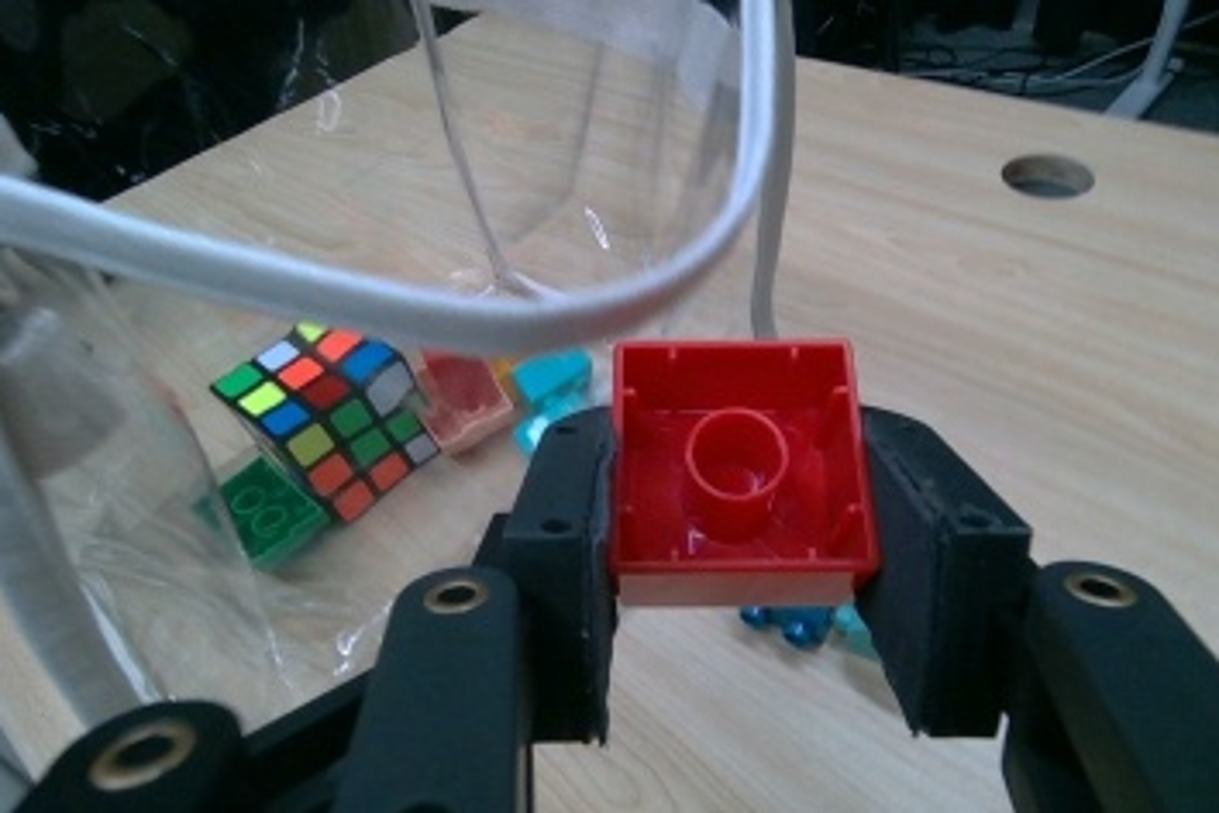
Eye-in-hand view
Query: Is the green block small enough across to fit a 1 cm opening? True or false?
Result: false
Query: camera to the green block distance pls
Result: 28.6 cm
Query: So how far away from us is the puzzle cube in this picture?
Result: 27.6 cm
